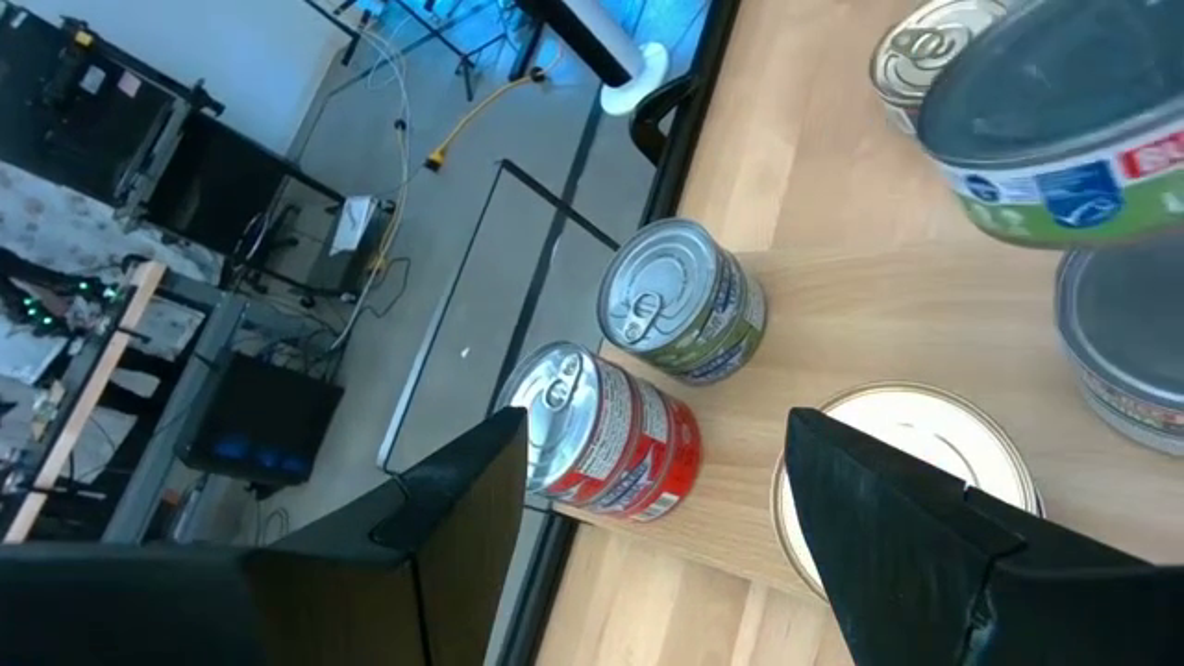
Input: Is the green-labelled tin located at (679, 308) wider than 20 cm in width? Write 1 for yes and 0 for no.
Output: 0
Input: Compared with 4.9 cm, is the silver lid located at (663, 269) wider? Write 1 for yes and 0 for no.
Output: 1
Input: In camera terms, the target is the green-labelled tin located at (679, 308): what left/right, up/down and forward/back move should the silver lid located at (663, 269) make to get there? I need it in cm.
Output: 0.7 cm to the right, 2.4 cm down and 2.0 cm back
